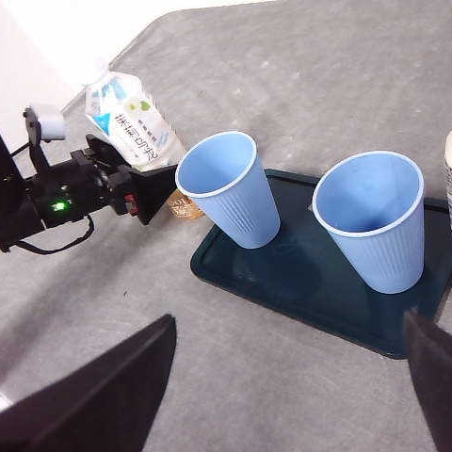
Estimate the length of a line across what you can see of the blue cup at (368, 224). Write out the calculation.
True span: about 11.3 cm
Edge pixels: (368, 153), (368, 284)
Apparent span = 284 - 153 = 131 px
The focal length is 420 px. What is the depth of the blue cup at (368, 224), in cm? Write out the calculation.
Depth = focal length * true span / apparent span = 420 * 11.3 / 131 = 36.2 cm
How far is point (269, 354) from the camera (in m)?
0.383
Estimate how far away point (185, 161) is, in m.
0.413
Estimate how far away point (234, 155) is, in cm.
42.6
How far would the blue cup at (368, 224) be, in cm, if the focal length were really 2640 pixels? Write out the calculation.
Depth = focal length * true span / apparent span = 2640 * 11.3 / 131 = 227.7 cm
